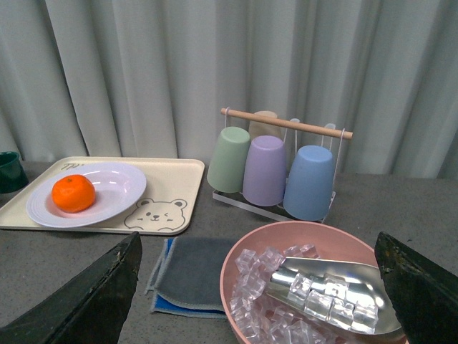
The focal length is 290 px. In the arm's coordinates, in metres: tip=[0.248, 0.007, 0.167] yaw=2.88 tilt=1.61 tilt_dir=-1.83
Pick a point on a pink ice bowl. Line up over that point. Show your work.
Pink ice bowl: at (329, 241)
Going straight down, the gripper lands: below the picture
Error right in the picture ≈ 0.121 m
Error up in the picture ≈ 0.221 m
Picture right, in the arm's axes = (cos(yaw), sin(yaw)) = (cos(2.88), sin(2.88)) = (-0.966, 0.259)
Picture up, in the arm's axes = (-sin(yaw), cos(yaw)) = (-0.259, -0.966)
Move = error right · picture right + error up · picture up = 0.121 · (-0.966, 0.259) + 0.221 · (-0.259, -0.966) = (-0.174, -0.182) m
New position = tip + move = (0.248, 0.007) + (-0.174, -0.182) = (0.074, -0.175) m
Distance to move = √((-0.174)² + (-0.182)²) = 0.252 m
Lined up to begin with (within 0.02 m)? 0.252 ≥ 0.02, so no
